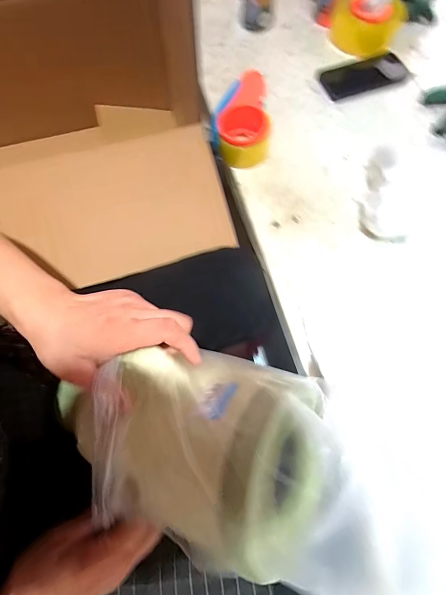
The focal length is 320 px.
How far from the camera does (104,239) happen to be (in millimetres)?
617

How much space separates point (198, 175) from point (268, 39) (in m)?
0.36

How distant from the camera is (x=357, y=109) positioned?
60.6 centimetres

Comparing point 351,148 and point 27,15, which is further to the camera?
point 27,15

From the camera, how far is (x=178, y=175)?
0.56 metres

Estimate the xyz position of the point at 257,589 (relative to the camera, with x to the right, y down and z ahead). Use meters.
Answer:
(0.033, 0.284, 0.312)

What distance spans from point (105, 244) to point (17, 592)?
0.50m

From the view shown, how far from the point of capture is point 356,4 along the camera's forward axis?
0.61 metres

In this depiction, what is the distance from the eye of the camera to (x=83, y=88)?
86.0 centimetres

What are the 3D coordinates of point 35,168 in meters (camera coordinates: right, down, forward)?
(-0.300, -0.206, 0.512)

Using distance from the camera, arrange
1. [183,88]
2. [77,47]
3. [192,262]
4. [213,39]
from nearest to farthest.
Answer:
[192,262], [213,39], [77,47], [183,88]

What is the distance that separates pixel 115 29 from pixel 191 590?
103.0cm

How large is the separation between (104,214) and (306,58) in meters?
0.51

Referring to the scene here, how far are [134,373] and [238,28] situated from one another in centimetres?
75.0

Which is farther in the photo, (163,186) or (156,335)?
(163,186)

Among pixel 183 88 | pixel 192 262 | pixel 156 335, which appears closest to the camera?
pixel 156 335

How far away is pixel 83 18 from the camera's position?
0.71 meters

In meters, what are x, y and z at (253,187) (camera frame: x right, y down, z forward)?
(0.051, -0.185, 0.539)

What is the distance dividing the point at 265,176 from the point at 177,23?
497mm

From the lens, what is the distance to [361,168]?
0.54m

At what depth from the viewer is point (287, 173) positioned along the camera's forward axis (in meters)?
0.54

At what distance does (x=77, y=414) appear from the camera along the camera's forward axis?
340 mm

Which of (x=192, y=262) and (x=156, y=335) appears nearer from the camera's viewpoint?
(x=156, y=335)
